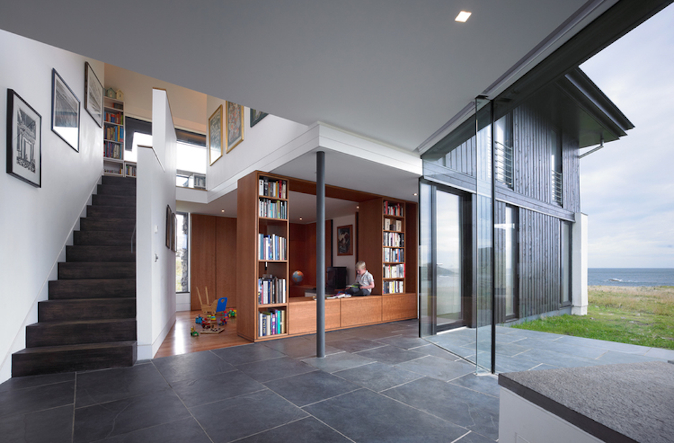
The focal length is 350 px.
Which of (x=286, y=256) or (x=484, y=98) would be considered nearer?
(x=484, y=98)

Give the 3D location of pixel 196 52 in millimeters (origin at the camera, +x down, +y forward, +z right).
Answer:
(-1282, 2662, -1069)

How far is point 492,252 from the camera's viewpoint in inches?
142

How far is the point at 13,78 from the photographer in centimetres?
375

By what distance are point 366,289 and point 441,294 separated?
1798mm

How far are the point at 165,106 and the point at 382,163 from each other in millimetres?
3961

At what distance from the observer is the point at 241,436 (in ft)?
7.86

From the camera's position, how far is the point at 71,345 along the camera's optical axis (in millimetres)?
4176

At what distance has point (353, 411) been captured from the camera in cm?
279

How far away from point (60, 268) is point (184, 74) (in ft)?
12.2

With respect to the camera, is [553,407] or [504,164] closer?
[553,407]

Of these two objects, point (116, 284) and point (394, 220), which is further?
point (394, 220)

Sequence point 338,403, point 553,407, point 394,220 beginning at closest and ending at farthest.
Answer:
point 553,407 → point 338,403 → point 394,220

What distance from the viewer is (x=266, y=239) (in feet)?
18.1

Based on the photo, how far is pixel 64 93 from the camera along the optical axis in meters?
5.32

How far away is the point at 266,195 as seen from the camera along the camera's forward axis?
5582 millimetres

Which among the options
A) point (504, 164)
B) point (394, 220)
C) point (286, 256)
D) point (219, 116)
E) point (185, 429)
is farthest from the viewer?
point (219, 116)

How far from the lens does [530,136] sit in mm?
3084

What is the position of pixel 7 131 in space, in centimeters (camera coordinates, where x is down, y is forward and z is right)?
(-91, 356, -335)

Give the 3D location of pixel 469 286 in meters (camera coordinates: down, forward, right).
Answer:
(0.78, 4.21, 1.60)

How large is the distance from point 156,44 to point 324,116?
6.21 feet

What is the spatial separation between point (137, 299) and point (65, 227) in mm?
1926

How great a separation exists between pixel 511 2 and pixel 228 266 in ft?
30.6
